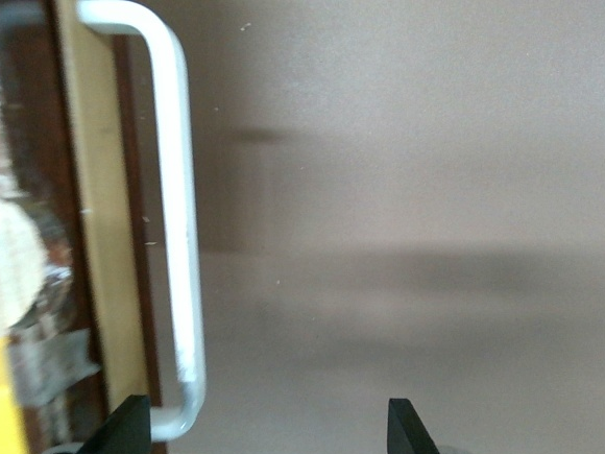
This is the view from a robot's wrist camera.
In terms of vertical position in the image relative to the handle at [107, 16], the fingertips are further down.
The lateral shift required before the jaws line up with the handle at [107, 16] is 5 cm to the left.
